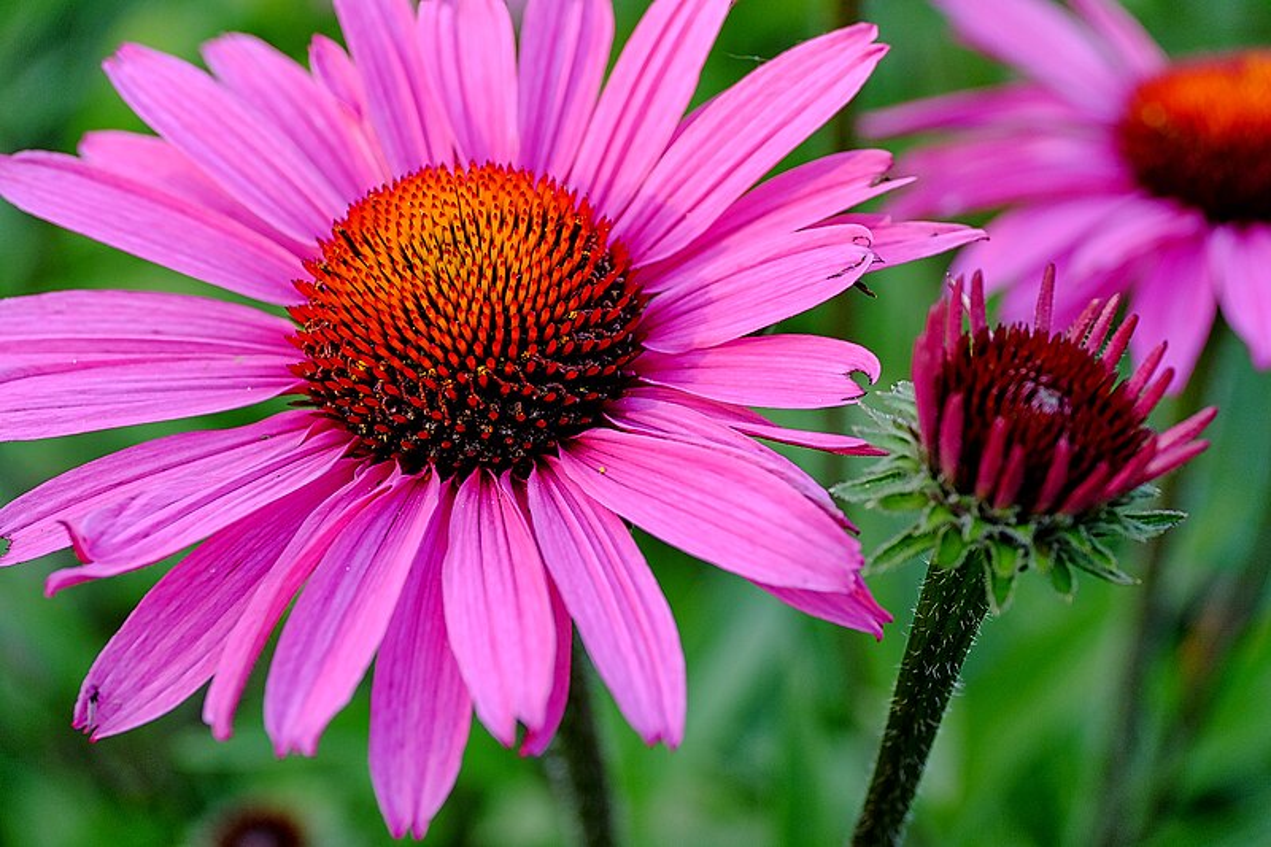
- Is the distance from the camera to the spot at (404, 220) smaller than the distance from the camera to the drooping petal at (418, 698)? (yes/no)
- No.
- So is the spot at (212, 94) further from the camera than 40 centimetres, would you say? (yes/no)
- No.
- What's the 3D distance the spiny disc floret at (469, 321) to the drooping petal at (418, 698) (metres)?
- 0.04 metres.
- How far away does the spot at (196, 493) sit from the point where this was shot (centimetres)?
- 19 centimetres.
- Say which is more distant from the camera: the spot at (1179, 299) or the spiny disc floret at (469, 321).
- The spot at (1179, 299).
